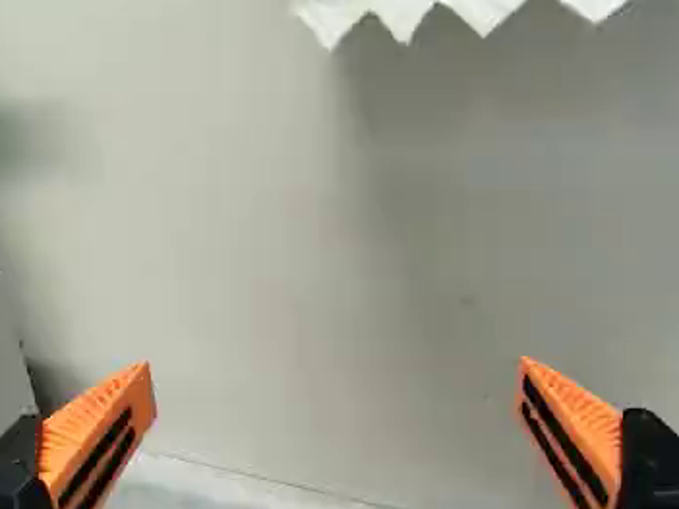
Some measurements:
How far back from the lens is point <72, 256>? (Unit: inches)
Around 17.4 inches.

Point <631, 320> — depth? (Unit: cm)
Around 30.2 centimeters.

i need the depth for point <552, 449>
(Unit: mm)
Around 154 millimeters.

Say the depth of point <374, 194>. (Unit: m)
Around 0.331 meters.

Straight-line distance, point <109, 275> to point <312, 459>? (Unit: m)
Around 0.257 meters.

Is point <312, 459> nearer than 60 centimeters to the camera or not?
Yes.

